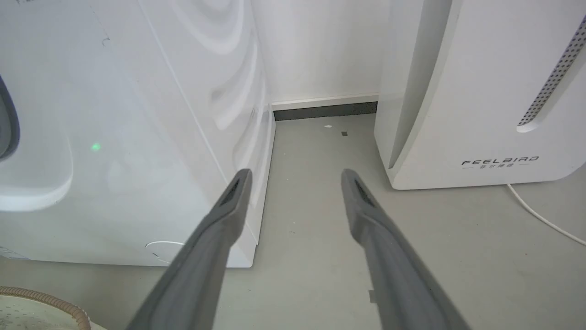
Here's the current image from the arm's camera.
What depth does the camera see the point at column 335, row 134 at? (in cm) Digits only. 70.9
What depth does the camera see the white FEELBIRD appliance seen at column 457, row 91 at? (in cm) Digits only. 31.9
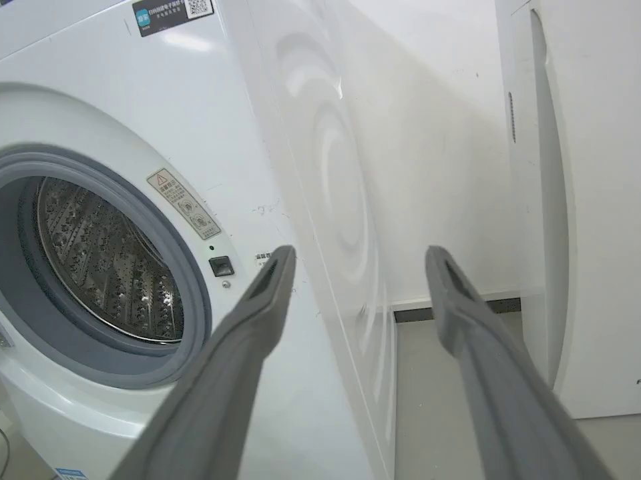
What depth does the camera see the point at column 399, row 65 at? (in cm) Digits only. 67.1
What depth does the camera see the point at column 205, row 25 at? (in cm) Digits only. 25.4
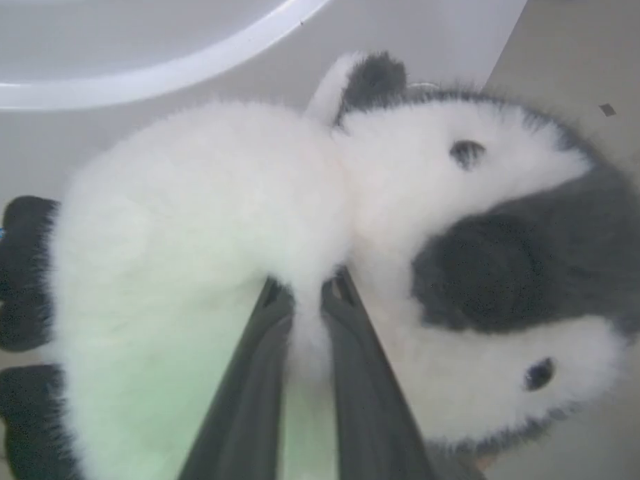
What depth does the camera see the point at column 72, row 51 at? (in cm) Digits only. 23.5
What depth does the camera see the point at column 193, row 76 at? (in cm) Digits only. 26.4
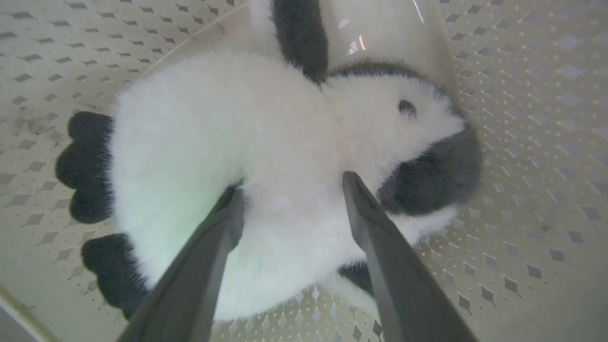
What depth does the camera see the point at column 90, row 232 at? (in cm) Digits only. 15.1
What depth does the camera see the point at column 465, row 280 at? (in cm) Digits only. 13.5
